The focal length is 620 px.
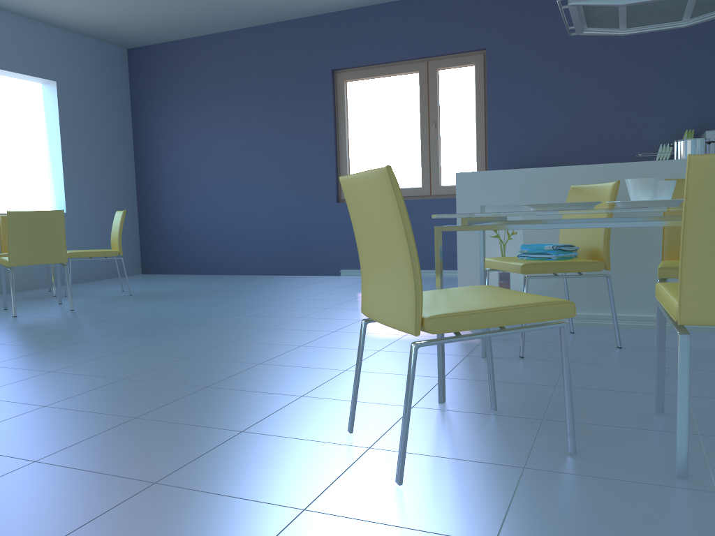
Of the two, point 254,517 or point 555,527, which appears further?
point 254,517

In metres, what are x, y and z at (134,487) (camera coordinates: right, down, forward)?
(-0.51, 0.50, 1.40)

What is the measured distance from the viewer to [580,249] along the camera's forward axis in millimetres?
2733

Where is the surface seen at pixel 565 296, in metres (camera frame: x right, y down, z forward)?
(0.98, 0.13, 2.92)

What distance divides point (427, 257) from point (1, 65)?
4149mm

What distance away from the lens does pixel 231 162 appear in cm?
643

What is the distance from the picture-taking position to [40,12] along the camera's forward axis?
219 inches

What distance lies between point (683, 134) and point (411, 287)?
4315 mm

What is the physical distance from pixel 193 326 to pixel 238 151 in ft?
10.8

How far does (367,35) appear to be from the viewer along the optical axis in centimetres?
571

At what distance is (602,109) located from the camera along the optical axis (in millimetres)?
4987

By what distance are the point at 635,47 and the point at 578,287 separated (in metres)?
2.75

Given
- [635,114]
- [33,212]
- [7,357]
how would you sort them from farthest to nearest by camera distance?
[635,114]
[33,212]
[7,357]

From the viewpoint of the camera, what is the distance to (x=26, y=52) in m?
5.69

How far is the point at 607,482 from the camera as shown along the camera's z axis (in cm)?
134

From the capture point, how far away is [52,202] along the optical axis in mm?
6155

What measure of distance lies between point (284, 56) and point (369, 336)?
3949mm

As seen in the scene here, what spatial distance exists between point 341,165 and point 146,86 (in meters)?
2.51

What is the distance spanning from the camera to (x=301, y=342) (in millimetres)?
2949

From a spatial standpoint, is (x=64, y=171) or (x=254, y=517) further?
(x=64, y=171)

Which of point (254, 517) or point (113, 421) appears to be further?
point (113, 421)

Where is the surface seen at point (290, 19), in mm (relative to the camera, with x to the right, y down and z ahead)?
(-654, -2409, 6010)

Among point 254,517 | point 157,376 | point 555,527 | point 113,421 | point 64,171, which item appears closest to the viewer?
point 555,527
